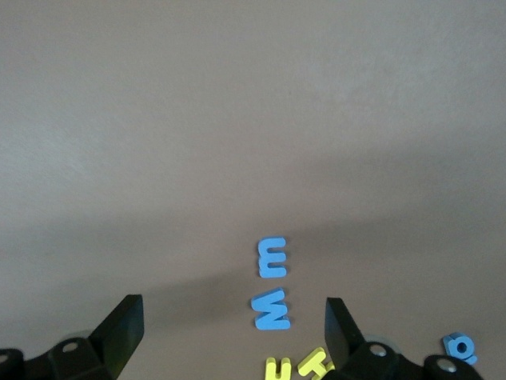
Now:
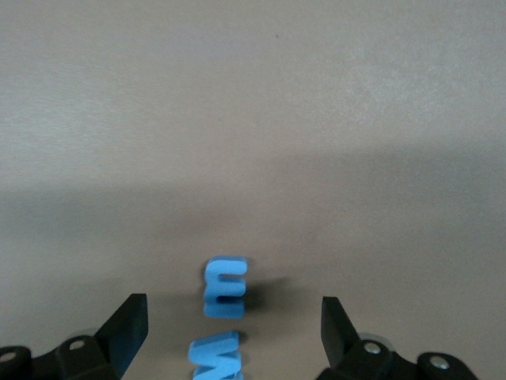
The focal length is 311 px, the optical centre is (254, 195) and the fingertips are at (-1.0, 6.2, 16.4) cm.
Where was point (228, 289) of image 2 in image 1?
[274, 258]
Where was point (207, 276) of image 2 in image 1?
[260, 250]
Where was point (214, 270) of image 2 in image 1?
[264, 245]
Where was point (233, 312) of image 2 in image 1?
[280, 272]
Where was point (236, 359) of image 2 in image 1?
[283, 305]
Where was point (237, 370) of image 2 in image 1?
[284, 313]
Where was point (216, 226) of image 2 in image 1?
[262, 217]
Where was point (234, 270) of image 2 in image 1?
[277, 245]
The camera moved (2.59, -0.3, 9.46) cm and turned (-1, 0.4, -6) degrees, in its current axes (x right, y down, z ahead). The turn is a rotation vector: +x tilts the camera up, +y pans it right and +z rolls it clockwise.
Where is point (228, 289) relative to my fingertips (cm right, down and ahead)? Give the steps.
Same point in image 1: (274, 258)
Lens distortion: small
Without the rotation = (274, 258) rotated by (1, -0.4, 6) degrees = (265, 254)
Disparity in x = 265 - 228 = 37 px
Pixels from centre = 265 - 254 = 11 px
Depth = (focal length · move right - pixels from centre · move ahead) / disparity = (311 · 2.59 - 11 · 9.46) / 37 = (805.49 - 104.06) / 37 = 701.43 / 37 = 19.0 cm
Right of the camera = (x - centre x) · depth / focal length = (228 - 254) · 19.0 / 311 = -1.6 cm
Down from the camera = (y - centre y) · depth / focal length = (289 - 195) · 19.0 / 311 = 5.7 cm
From the fingertips = (right, down, depth) - fingertips = (-1.6, 5.7, 19.0) - (-1.0, 6.2, 16.4) = (-0.6, -0.5, 2.6) cm
Between the fingers? no
